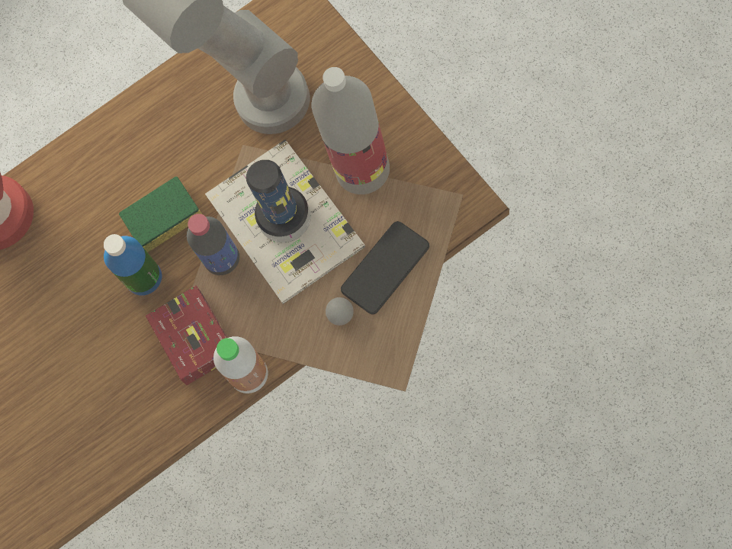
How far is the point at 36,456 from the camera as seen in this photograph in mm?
1921

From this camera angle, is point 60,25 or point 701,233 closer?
point 701,233

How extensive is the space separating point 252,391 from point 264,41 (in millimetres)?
529

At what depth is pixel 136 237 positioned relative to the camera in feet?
6.513

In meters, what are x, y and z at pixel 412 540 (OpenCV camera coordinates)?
(0.098, 0.553, 2.603)

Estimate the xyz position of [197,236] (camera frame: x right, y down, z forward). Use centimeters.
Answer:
(-25.0, -5.6, 186.1)

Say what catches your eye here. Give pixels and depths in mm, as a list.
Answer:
- box (187, 334): 1915 mm
- bottle (212, 244): 1874 mm

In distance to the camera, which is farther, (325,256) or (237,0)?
(237,0)

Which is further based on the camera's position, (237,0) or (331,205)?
(237,0)

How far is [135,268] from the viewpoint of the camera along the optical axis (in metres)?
1.890

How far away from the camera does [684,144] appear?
2.818 metres

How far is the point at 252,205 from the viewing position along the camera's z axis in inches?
78.83

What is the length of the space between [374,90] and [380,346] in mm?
438

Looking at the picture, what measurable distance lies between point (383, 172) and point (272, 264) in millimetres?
227

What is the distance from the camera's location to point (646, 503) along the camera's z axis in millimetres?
2568

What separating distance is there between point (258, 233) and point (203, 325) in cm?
17.7

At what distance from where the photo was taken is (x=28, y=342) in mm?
1985

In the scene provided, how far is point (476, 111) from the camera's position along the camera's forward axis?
291.0 centimetres
